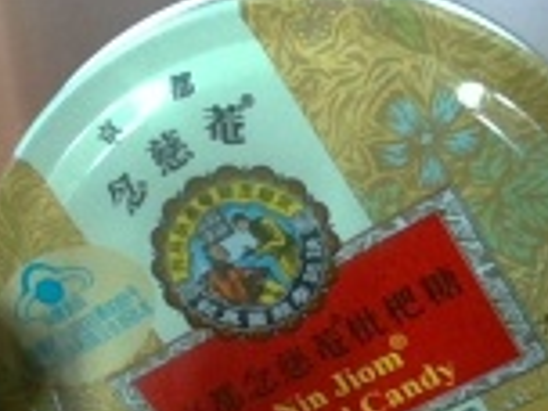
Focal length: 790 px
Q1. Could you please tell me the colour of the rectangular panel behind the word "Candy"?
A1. The panel is red.

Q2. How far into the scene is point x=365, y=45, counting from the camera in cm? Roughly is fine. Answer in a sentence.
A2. It's roughly 7 cm from the lens.

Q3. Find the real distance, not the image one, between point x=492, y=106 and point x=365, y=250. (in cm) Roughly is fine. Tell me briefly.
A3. Somewhere around 2 cm.

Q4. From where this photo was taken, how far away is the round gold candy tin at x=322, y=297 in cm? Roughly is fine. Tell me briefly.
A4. Somewhere near 8 cm.

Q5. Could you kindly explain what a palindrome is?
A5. A palindrome is a word or phrase that reads the same forwards and backwards, such as "level".

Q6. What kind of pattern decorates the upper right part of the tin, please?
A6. A floral and leafy pattern

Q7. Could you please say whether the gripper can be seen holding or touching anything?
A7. No gripper is clearly visible in the photo, so I can't see it holding or touching anything.

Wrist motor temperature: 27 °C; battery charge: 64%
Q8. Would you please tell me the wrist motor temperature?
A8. 27 °C

